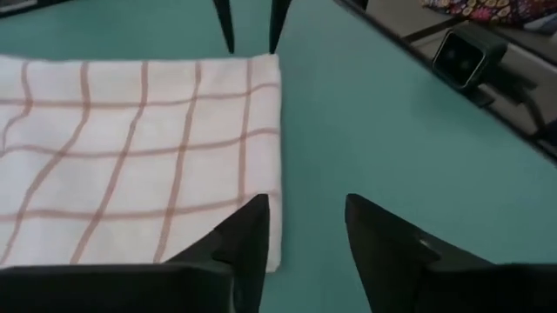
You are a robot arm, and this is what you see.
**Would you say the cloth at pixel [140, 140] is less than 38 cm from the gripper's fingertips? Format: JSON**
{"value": true}

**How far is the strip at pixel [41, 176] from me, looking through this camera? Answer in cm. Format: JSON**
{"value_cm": 23.9}

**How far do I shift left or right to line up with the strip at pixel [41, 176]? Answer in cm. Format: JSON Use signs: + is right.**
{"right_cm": -21.7}

